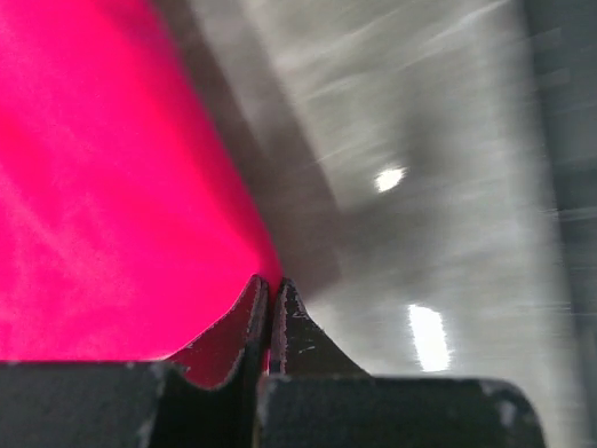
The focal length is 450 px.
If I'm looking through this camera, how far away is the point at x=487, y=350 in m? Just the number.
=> 0.158
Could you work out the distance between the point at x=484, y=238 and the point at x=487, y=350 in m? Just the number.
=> 0.041
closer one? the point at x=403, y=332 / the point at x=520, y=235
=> point at x=520, y=235
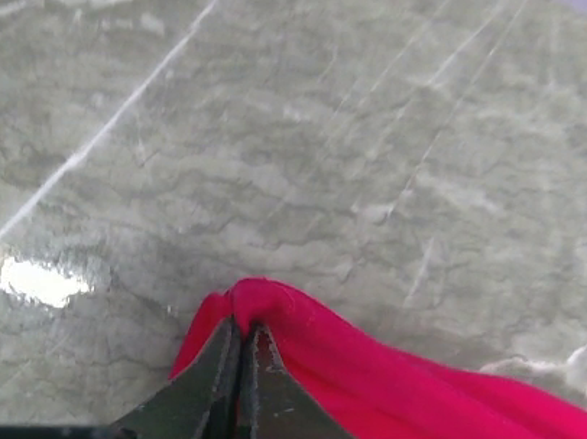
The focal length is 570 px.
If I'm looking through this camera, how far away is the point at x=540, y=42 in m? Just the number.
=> 0.254
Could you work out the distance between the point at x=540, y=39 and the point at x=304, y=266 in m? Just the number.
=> 0.147
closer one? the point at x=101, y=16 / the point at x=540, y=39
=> point at x=101, y=16
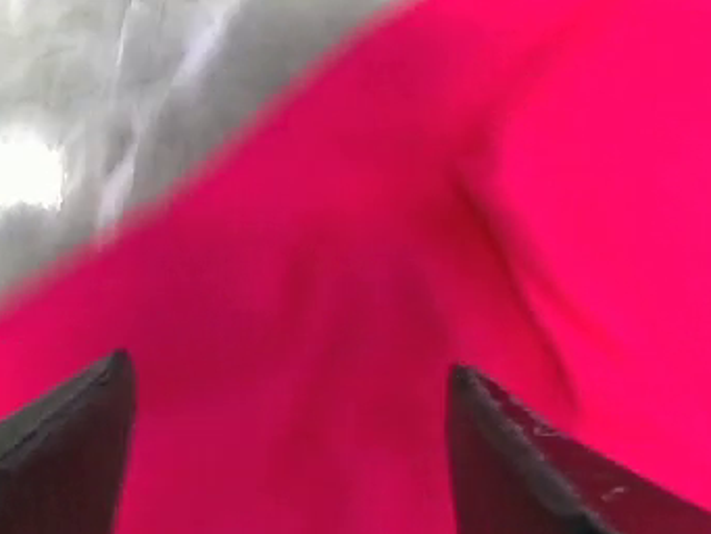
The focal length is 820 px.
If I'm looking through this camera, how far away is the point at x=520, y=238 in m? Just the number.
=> 0.210
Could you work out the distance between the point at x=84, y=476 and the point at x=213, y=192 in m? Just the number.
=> 0.086
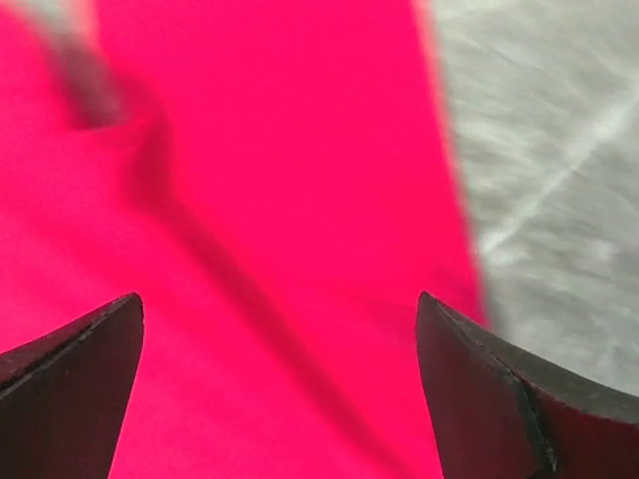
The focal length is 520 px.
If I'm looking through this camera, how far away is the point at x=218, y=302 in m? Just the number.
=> 0.268
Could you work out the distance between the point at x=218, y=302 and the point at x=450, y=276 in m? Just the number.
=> 0.118
